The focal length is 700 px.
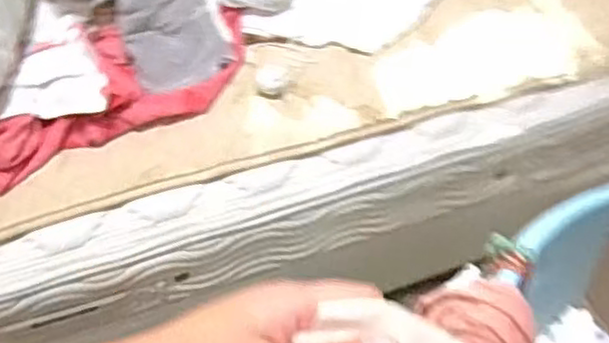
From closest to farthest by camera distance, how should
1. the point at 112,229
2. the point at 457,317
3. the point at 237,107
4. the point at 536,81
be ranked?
the point at 457,317, the point at 112,229, the point at 237,107, the point at 536,81

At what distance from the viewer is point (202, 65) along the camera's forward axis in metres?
1.029

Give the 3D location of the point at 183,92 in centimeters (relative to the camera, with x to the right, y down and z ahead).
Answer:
(-18.0, -11.7, 101.1)

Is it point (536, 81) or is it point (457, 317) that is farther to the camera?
point (536, 81)

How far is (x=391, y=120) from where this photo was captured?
1.071 metres

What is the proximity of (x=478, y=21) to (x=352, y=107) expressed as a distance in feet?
0.860

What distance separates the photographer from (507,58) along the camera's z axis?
1.162 metres

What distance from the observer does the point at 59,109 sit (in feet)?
3.120

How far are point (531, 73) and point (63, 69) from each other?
72.0cm

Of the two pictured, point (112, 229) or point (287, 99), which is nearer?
point (112, 229)

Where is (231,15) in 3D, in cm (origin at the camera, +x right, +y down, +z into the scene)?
(-11.7, -24.8, 108.6)

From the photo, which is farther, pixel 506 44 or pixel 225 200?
pixel 506 44

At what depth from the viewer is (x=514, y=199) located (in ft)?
4.213

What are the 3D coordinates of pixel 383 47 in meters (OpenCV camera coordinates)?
(0.121, -0.200, 1.142)

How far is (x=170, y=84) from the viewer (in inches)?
39.24

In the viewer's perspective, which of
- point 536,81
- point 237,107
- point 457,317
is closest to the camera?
point 457,317

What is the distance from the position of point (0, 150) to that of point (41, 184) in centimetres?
7.5

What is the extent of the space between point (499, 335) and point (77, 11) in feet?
2.406

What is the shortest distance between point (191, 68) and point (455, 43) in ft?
1.415

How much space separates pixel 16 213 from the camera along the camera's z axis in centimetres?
90.2

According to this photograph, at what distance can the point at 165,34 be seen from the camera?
1003 millimetres

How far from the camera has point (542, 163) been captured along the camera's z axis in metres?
1.215

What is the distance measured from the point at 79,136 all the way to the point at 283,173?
302 mm
